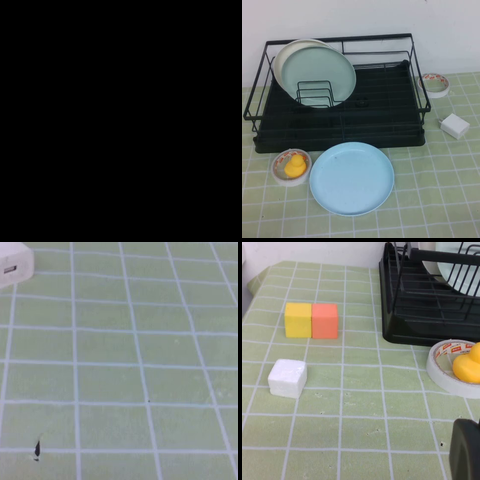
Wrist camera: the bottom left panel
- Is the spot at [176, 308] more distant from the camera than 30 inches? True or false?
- false
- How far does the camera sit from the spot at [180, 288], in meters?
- It's 0.494 meters away.
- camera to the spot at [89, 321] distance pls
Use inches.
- It's about 17.2 inches away.
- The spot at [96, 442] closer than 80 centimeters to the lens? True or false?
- true
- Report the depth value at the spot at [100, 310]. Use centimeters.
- Somewhere near 45.0 centimeters.
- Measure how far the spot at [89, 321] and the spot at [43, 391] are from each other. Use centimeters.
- Somewhere around 9.2 centimeters.
